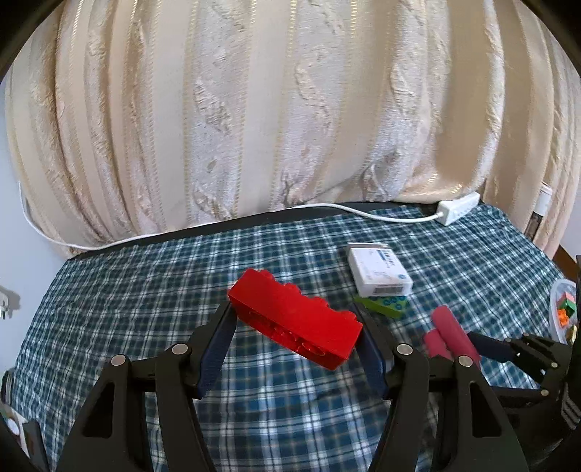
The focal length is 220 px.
point (x=440, y=171) camera distance	39.0 cm
camera range to point (x=218, y=104)	28.6 cm
point (x=191, y=285) vs point (x=123, y=348) nearer camera	point (x=123, y=348)
